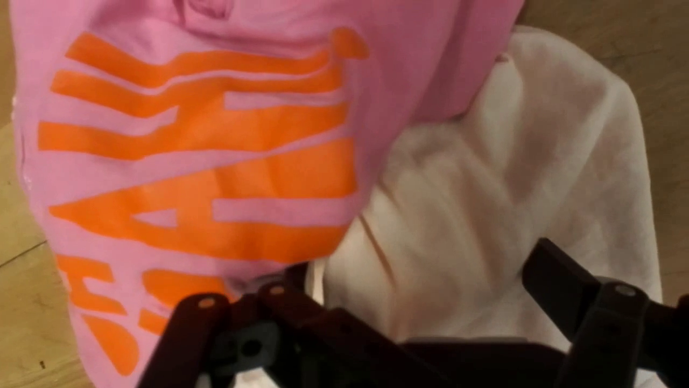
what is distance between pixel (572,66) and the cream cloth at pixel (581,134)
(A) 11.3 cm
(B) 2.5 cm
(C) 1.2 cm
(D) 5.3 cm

B

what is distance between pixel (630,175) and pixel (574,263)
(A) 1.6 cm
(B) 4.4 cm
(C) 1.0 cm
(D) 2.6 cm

B

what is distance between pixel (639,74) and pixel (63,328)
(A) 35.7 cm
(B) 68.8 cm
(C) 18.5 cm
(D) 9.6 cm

A

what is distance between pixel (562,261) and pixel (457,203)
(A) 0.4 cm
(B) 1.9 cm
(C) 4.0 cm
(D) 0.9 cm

C

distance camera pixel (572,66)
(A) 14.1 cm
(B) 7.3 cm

A

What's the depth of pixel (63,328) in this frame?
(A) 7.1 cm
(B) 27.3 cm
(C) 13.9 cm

B

